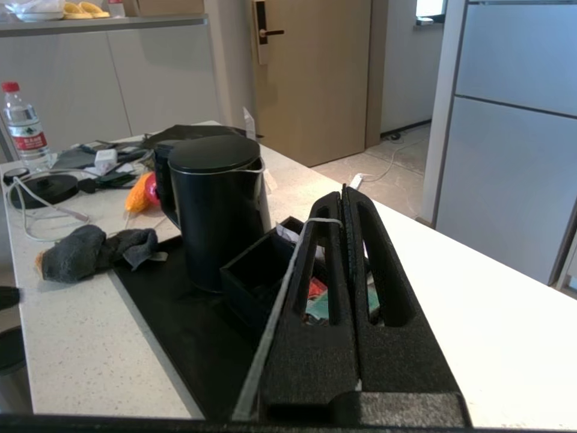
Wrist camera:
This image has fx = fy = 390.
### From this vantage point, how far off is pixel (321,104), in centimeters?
285 cm.

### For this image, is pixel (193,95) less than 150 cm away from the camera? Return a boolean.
False

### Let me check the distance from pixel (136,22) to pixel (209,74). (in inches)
17 in.

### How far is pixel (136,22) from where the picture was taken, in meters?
1.88 m.

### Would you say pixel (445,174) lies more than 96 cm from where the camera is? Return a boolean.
True

